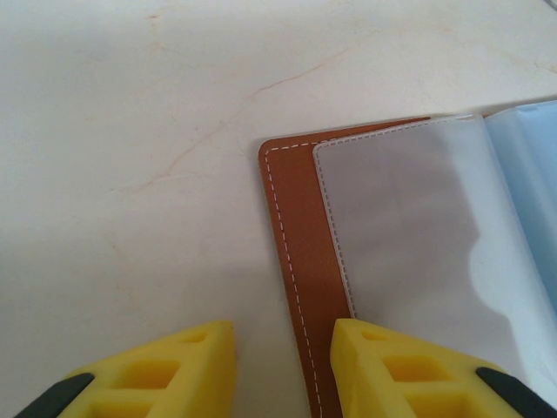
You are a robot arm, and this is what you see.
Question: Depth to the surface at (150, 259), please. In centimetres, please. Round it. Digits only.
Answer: 10

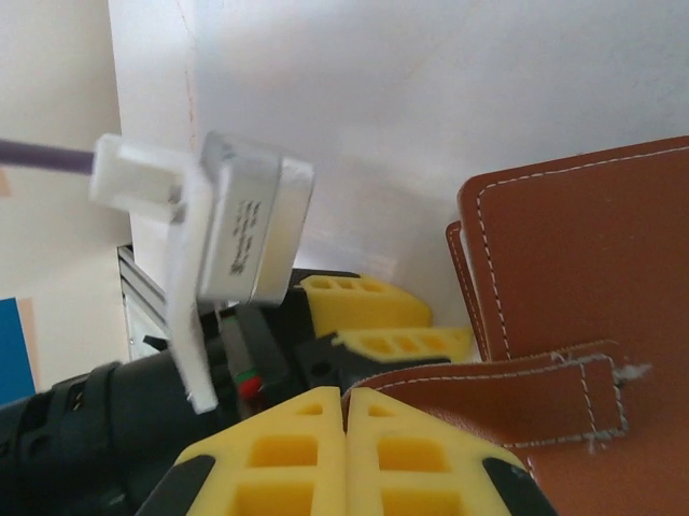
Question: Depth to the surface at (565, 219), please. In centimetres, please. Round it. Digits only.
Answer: 11

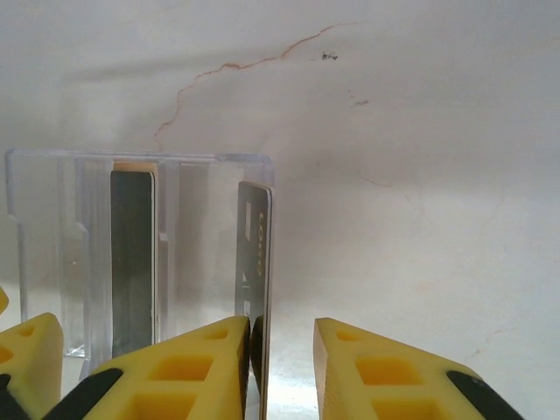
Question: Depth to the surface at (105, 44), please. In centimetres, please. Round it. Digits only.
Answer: 16

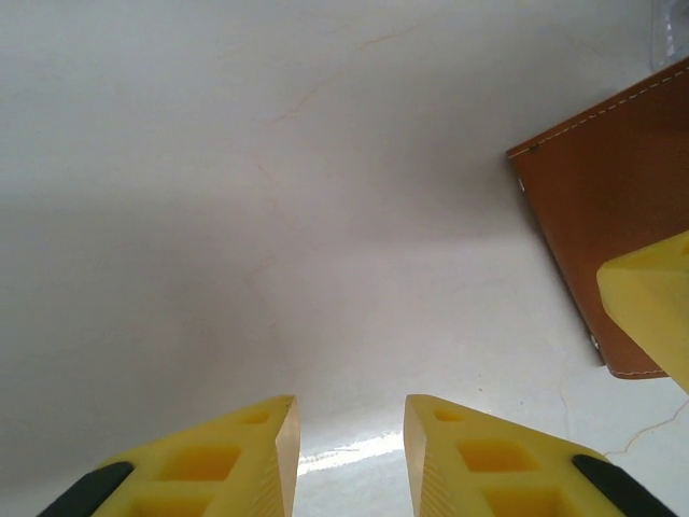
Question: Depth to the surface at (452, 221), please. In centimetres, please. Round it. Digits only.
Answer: 17

